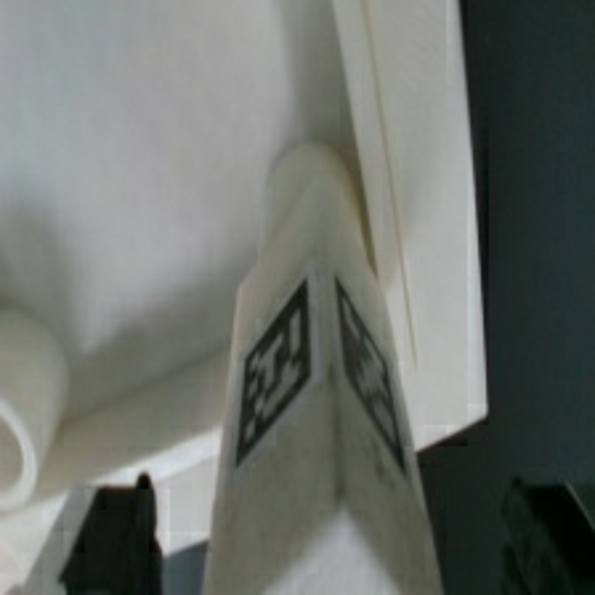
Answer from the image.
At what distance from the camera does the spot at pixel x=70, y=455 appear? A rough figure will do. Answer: 154 mm
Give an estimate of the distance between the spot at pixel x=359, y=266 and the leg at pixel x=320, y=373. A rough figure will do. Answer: 39 mm
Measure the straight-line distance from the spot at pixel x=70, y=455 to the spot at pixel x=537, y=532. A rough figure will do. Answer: 150 mm
